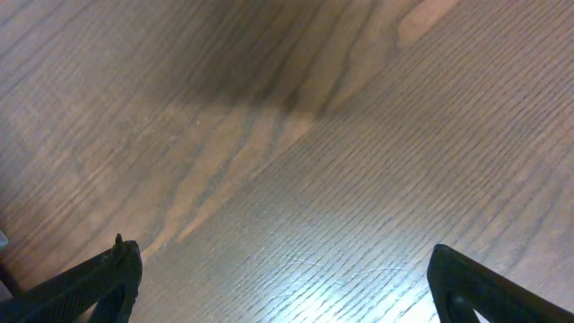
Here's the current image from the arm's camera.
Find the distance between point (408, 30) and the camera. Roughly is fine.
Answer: 207mm.
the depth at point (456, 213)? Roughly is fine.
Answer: 203mm.
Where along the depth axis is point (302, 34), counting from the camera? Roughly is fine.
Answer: 216mm.
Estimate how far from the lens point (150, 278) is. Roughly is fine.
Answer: 230mm.
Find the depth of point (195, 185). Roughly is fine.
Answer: 225mm.
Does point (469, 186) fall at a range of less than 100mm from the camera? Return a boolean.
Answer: False
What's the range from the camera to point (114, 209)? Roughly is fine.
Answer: 233mm.
